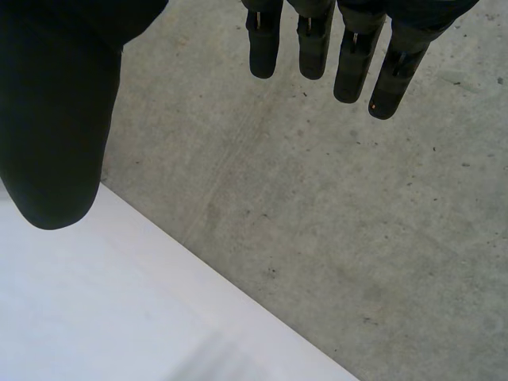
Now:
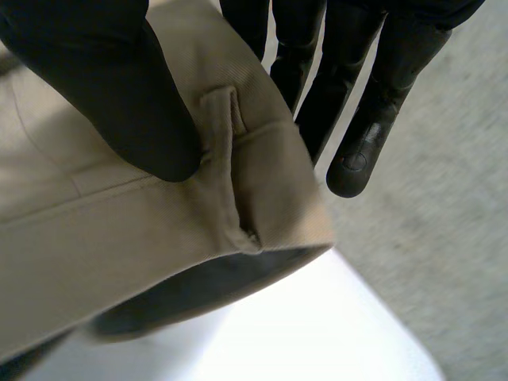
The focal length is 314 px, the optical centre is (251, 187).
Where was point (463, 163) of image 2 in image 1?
[400, 222]
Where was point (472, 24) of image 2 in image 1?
[364, 101]
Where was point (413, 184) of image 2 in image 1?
[361, 252]
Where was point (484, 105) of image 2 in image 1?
[398, 166]
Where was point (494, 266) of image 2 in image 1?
[463, 319]
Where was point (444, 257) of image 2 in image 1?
[415, 321]
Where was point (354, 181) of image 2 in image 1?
moved
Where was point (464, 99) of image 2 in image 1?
[380, 164]
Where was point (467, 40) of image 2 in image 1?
[364, 115]
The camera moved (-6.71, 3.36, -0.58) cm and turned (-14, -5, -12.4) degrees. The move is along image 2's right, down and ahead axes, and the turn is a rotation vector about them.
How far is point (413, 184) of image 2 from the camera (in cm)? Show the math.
Match in image 1: (361, 252)
Lens distortion: small
Corrected for the turn = (361, 252) rotated by (14, 5, 12.4) degrees = (380, 201)
Shift in x = 380 - 413 = -33 px
Pixels from centre = 380 - 251 = 129 px
Depth = (focal length · move right - pixels from centre · move ahead) / shift = (314 · (-6.71) - 129 · (-0.58)) / (-33) = (-2106.94 - (-74.82)) / (-33) = -2032.12 / (-33) = 61.6 cm
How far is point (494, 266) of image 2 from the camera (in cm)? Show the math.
Match in image 1: (463, 319)
Lens distortion: small
Corrected for the turn = (463, 319) rotated by (14, 5, 12.4) degrees = (459, 284)
Shift in x = 459 - 494 = -35 px
Pixels from centre = 459 - 251 = 208 px
Depth = (focal length · move right - pixels from centre · move ahead) / shift = (314 · (-6.71) - 208 · (-0.58)) / (-35) = (-2106.94 - (-120.64)) / (-35) = -1986.3 / (-35) = 56.8 cm
